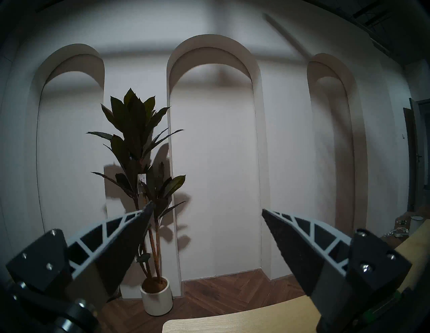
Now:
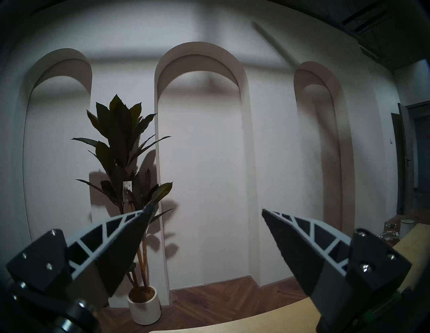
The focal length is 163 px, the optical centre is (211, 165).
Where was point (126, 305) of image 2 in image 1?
[139, 295]
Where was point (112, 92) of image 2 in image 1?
[126, 86]
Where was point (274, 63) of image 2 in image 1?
[287, 55]
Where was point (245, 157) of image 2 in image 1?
[258, 150]
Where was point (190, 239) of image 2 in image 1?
[202, 231]
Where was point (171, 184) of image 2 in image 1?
[183, 177]
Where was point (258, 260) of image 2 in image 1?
[269, 253]
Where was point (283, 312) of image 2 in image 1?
[298, 303]
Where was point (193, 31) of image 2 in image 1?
[204, 24]
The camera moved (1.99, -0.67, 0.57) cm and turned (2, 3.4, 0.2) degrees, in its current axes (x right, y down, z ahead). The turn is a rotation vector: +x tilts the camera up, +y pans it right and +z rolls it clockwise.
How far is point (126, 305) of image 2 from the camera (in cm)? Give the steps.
Match in image 1: (139, 295)
Lens distortion: too large to triangulate
Estimated depth ≈ 106.7 cm
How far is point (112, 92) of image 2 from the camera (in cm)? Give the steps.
Match in image 1: (126, 86)
Lens distortion: too large to triangulate
Estimated depth ≈ 113.3 cm
